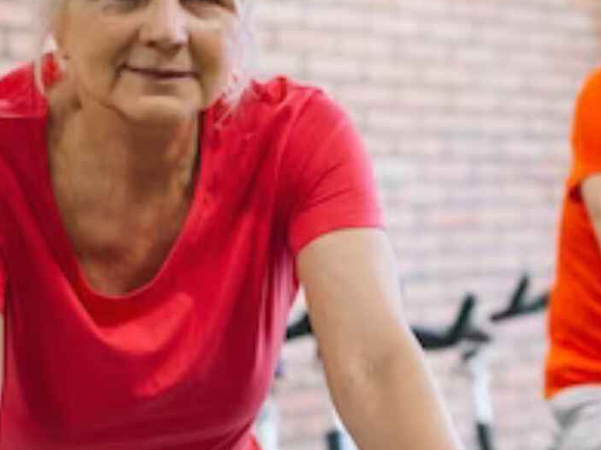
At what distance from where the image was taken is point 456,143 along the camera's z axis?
5.87m

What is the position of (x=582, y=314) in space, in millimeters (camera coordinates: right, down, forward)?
(444, 141, 2790)

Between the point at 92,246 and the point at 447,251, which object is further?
the point at 447,251

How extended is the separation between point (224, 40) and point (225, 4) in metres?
0.04

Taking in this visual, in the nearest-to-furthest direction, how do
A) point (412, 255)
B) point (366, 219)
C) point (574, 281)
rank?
point (366, 219) < point (574, 281) < point (412, 255)

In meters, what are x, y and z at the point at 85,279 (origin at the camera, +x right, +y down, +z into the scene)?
(-0.22, 0.06, 1.87)

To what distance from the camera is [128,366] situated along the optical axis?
5.99 feet

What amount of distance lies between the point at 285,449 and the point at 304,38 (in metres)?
1.22

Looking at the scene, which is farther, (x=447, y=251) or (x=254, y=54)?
(x=447, y=251)

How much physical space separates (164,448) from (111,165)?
1.00 feet

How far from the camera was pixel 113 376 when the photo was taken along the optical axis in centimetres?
183

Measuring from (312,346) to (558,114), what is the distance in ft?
5.27

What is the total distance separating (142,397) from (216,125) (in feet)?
0.97

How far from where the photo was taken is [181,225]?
1886 mm

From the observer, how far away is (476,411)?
454 cm

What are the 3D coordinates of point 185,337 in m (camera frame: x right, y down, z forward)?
(-0.11, 0.11, 1.84)

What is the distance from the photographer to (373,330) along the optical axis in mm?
1747

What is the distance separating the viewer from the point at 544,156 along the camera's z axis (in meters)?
6.23

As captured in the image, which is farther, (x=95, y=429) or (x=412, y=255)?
(x=412, y=255)

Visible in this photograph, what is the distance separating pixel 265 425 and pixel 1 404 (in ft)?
6.81

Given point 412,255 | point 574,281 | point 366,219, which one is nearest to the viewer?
point 366,219

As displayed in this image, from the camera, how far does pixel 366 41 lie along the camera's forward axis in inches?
218

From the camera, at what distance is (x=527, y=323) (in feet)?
20.3
